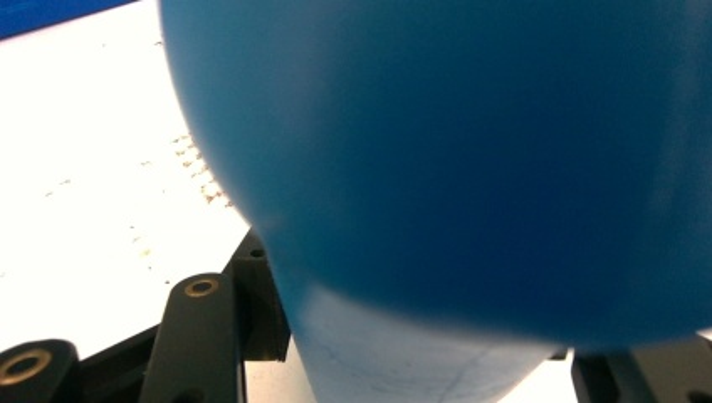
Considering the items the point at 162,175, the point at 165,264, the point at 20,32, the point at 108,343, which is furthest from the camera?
the point at 20,32

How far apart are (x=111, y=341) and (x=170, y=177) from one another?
94 millimetres

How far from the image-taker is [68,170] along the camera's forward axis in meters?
0.22

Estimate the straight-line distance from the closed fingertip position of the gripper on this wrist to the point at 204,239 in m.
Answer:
0.12

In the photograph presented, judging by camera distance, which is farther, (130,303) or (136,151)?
(136,151)

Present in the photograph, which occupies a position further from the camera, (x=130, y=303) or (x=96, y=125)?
(x=96, y=125)

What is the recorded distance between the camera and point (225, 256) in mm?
186

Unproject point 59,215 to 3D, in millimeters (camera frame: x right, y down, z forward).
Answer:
(-162, 7, 198)

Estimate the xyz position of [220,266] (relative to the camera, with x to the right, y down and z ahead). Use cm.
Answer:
(-6.7, 3.2, 18.3)

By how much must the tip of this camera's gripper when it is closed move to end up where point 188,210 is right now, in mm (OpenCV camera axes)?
(-101, -4, 89)

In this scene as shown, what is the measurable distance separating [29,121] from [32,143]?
2.3 centimetres

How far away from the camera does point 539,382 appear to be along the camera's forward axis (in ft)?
0.51

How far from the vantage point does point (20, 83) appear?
262mm

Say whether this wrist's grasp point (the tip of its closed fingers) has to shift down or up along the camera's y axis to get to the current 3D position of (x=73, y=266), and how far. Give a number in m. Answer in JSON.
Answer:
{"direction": "down", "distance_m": 0.024}

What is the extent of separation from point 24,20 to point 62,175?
180 millimetres

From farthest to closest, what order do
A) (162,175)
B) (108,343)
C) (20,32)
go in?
1. (20,32)
2. (162,175)
3. (108,343)

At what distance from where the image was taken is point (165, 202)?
0.671 ft

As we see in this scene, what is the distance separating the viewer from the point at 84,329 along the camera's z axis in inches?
6.42

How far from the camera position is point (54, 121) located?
24.0cm

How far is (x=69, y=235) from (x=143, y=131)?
0.261 ft

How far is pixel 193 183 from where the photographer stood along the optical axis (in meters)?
0.21

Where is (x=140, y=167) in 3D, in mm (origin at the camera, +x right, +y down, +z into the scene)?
(-130, -21, 219)

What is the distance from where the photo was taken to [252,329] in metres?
0.09

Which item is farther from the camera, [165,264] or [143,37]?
[143,37]

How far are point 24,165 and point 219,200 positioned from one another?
12.5 centimetres
